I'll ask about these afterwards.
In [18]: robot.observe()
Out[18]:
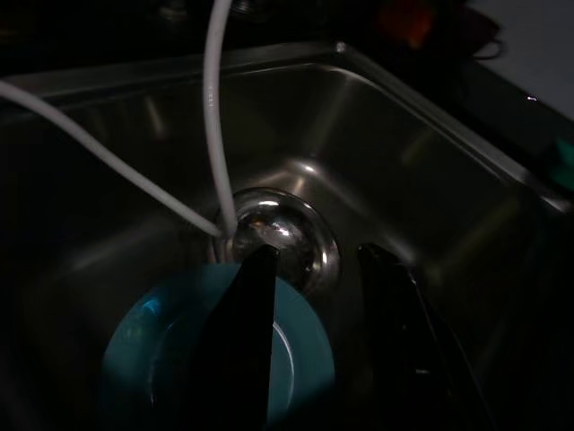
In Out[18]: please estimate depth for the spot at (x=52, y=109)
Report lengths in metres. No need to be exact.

0.24

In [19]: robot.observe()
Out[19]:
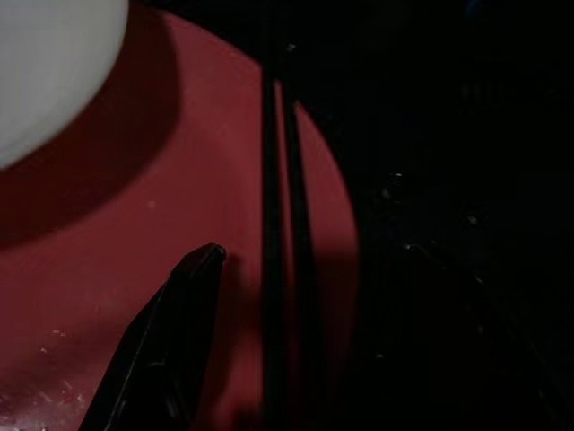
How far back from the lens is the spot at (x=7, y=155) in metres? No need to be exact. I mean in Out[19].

0.10

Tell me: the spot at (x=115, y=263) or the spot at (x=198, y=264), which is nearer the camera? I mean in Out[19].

spot at (x=198, y=264)

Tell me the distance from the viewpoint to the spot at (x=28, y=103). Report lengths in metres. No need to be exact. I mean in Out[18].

0.23

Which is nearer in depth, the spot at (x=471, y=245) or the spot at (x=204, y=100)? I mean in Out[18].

spot at (x=204, y=100)

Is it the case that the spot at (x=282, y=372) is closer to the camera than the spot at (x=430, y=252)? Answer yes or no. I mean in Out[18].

Yes

